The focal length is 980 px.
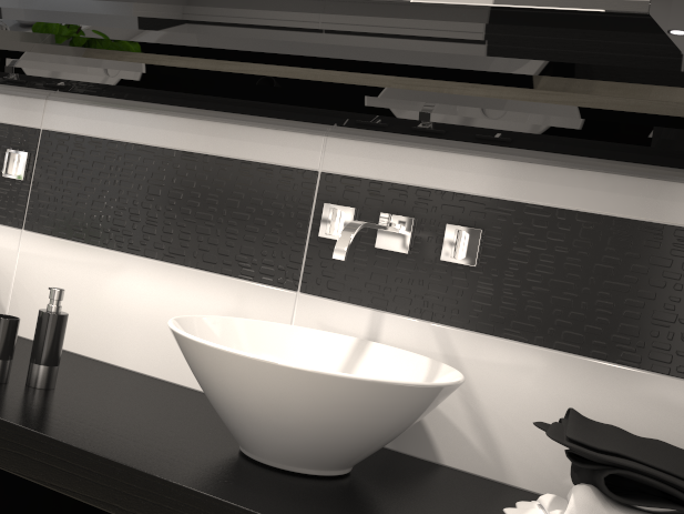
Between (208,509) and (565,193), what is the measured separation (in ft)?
3.10

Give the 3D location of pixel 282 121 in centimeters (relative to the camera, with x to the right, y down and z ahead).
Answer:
(-13, -30, 216)

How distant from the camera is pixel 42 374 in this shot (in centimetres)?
202

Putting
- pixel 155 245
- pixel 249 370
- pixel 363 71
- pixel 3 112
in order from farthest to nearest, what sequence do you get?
1. pixel 3 112
2. pixel 155 245
3. pixel 363 71
4. pixel 249 370

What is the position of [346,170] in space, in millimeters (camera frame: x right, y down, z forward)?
(10, -194, 2198)

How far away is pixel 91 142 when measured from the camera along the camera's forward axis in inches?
98.8

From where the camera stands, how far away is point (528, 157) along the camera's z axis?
196 centimetres

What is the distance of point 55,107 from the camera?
2.57 meters

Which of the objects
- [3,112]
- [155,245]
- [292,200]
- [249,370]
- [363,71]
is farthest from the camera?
[3,112]

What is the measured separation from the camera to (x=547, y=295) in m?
2.00

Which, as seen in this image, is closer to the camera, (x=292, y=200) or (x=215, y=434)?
(x=215, y=434)

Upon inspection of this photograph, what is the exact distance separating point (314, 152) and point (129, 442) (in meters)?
0.81

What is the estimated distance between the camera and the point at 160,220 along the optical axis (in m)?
2.41

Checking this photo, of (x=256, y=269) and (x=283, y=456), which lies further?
(x=256, y=269)

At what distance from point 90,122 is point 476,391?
1209 millimetres

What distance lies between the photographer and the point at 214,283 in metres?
2.33

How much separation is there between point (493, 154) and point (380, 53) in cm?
31

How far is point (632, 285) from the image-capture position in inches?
76.2

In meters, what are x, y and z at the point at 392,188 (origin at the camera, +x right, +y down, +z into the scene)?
(0.11, -0.15, 2.15)

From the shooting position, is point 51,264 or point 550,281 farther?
point 51,264

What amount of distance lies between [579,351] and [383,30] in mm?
729

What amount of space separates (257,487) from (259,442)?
0.37 feet

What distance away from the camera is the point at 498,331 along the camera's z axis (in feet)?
6.69
